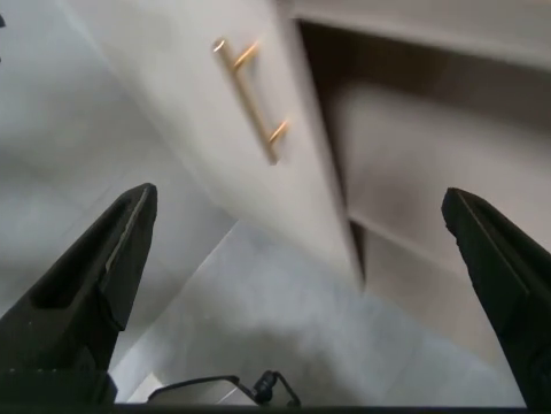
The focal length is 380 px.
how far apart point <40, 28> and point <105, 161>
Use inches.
Just about 9.7 in.

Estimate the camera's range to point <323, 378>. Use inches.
I'd say 31.8 in.

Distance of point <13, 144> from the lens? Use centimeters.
60.1 cm.

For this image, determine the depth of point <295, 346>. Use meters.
Around 0.855 m.

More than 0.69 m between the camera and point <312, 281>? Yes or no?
Yes.

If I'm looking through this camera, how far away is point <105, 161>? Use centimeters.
Close to 71.8 cm.

